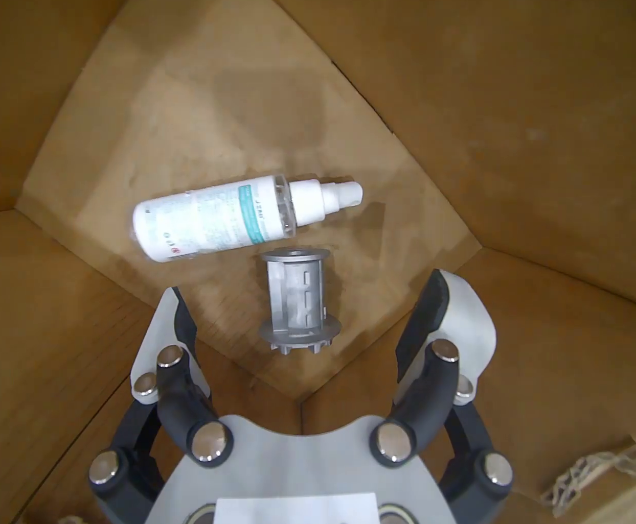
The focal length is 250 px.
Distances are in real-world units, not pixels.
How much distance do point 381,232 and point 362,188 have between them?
0.038m

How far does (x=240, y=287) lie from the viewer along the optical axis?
20.0cm

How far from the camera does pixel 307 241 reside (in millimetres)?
192

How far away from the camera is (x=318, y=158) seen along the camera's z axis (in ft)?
0.568

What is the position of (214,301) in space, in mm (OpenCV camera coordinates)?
(-86, 35, 202)

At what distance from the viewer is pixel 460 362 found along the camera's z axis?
75 mm

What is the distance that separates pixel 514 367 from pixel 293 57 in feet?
0.736

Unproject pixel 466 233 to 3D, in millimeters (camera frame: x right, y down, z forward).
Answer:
(119, -21, 202)

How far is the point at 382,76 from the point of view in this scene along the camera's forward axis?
0.126 m

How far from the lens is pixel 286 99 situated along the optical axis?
0.524ft

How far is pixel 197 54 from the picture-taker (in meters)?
0.146

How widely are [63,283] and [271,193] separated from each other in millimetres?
156

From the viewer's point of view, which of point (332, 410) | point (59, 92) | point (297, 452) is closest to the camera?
point (297, 452)

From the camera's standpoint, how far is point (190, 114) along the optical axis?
157mm

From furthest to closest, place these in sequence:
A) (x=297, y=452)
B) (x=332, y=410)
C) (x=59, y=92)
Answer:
(x=332, y=410), (x=59, y=92), (x=297, y=452)

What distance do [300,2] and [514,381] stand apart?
0.227 metres

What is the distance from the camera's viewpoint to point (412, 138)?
6.11 inches

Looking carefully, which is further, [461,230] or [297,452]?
[461,230]

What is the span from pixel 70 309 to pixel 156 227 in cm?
8.3

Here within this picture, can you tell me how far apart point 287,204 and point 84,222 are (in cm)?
15.6

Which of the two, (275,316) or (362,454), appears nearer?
(362,454)

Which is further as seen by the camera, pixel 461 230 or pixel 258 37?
pixel 461 230

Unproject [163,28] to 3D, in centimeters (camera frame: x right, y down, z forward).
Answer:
(-9.4, -14.3, 14.0)
